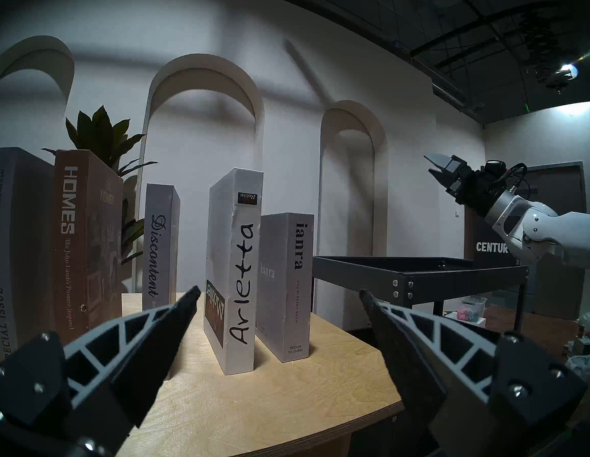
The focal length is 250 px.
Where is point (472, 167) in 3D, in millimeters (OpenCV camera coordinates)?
(2745, -953, 3582)

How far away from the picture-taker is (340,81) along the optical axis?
6.983 feet

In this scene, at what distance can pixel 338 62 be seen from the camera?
2.128 m

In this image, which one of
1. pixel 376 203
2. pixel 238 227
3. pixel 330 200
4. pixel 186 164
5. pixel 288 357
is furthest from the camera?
pixel 376 203

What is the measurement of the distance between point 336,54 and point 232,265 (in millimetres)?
2480

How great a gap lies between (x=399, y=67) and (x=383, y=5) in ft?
6.965

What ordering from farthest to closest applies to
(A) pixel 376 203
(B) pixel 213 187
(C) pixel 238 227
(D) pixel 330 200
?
1. (A) pixel 376 203
2. (D) pixel 330 200
3. (B) pixel 213 187
4. (C) pixel 238 227

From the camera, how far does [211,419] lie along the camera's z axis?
0.710 feet

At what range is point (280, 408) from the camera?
244mm

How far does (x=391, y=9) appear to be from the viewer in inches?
138.62

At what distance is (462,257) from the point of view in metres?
3.364

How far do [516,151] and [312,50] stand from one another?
3564 millimetres

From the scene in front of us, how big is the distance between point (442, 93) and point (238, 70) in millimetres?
2911

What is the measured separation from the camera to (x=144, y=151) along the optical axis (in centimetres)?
155.0

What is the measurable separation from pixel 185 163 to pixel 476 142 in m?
4.329

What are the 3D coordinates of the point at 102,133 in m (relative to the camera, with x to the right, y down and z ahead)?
(-0.921, -0.465, 1.043)

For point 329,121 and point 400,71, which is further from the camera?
point 400,71

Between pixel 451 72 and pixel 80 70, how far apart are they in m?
4.787

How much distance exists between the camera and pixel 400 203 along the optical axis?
242.8 centimetres

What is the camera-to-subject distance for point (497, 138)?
360.9 cm

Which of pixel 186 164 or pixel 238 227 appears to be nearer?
pixel 238 227

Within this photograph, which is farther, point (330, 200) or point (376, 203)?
point (376, 203)

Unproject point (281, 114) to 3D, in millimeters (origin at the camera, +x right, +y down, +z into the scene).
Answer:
(-97, -865, 1845)
